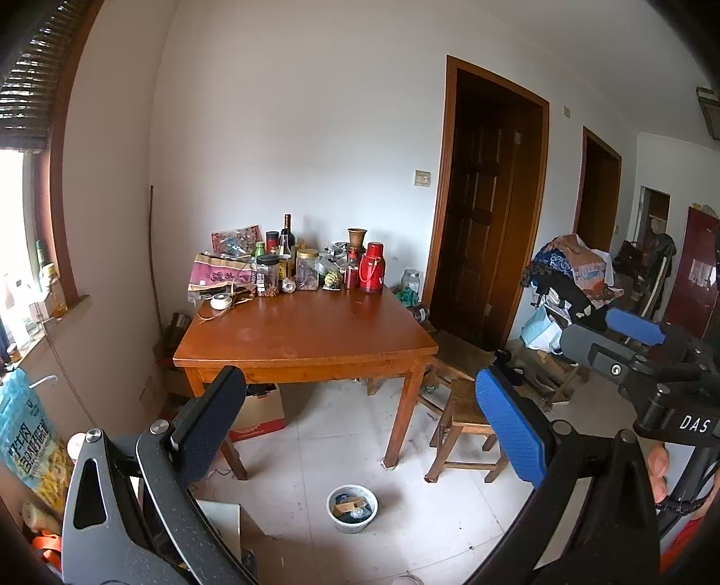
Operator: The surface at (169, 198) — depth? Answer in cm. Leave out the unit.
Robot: 105.6
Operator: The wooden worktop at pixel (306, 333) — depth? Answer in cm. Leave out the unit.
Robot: 82.6
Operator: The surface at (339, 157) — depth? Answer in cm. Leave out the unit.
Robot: 122.6
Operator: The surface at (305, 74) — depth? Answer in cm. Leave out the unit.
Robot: 100.3
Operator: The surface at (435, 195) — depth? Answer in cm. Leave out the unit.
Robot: 142.4
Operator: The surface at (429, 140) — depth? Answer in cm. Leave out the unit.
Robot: 128.9
